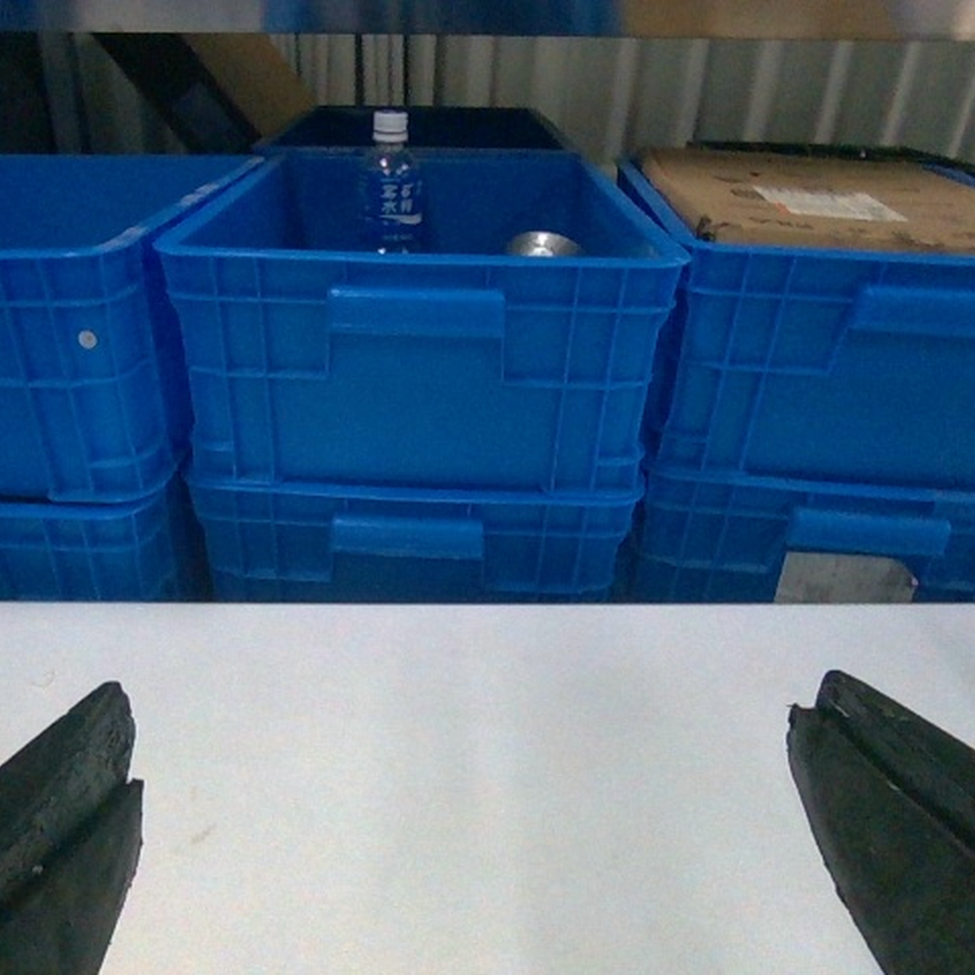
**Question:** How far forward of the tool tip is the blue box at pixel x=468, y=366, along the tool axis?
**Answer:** Something like 15.7 inches.

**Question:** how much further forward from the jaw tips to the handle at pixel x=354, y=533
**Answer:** 15.3 inches ahead.

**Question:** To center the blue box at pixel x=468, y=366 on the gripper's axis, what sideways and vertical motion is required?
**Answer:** Move 1.4 inches to the right and 4.3 inches down.

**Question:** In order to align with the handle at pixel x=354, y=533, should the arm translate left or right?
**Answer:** Left, as far as I can tell.

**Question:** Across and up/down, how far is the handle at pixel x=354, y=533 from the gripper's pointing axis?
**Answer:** The sideways and vertical offset from the gripper's axis to the handle at pixel x=354, y=533 is 1.5 inches to the left and 8.7 inches down.

